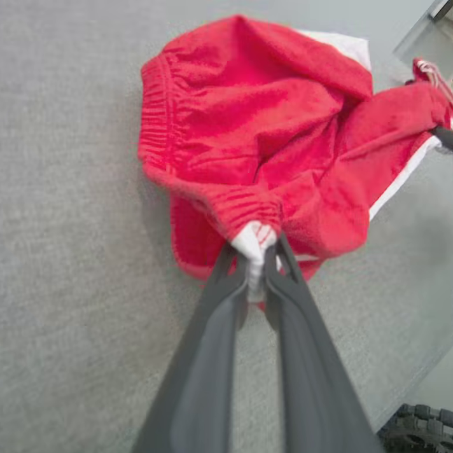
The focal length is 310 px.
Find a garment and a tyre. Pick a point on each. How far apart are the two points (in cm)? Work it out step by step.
Garment: pixel (254, 134), depth ≈ 19.2 cm
Tyre: pixel (438, 435), depth ≈ 45.4 cm
Gap in the image plane ≈ 48.0 cm
Depth gap = 45.4 - 19.2 = 26.2 cm
Total distance = sqrt(gap in the image plane^2 + depth gap^2) = sqrt(48.0^2 + 26.2^2) = 54.7 cm
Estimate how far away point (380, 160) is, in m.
0.234
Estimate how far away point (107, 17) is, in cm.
25.0
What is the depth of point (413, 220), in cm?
30.7
